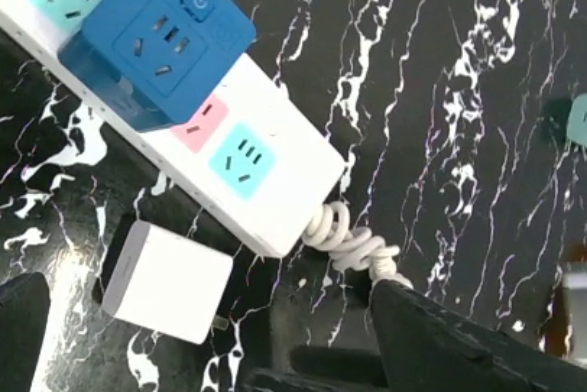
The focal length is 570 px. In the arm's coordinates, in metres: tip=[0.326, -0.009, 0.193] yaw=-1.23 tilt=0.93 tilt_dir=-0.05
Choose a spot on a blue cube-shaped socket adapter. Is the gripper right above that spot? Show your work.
Blue cube-shaped socket adapter: at (165, 35)
Spot straight below the gripper: (63, 243)
Offset right in the image ~ 0.022 m
Offset up in the image ~ 0.094 m
Image right, in the arm's axes = (cos(yaw), sin(yaw)) = (cos(-1.23), sin(-1.23)) = (0.334, -0.942)
Image up, in the arm's axes = (-sin(yaw), cos(yaw)) = (0.942, 0.334)
Move = offset right * image right + offset up * image up = 0.022 * (0.334, -0.942) + 0.094 * (0.942, 0.334) = (0.096, 0.011) m
Target = tip + move = (0.326, -0.009) + (0.096, 0.011) = (0.422, 0.002) m
Distance to move = sqrt(0.096**2 + 0.011**2) = 0.097 m
Lined up (within 0.02 m)? 0.097 >= 0.02, so no
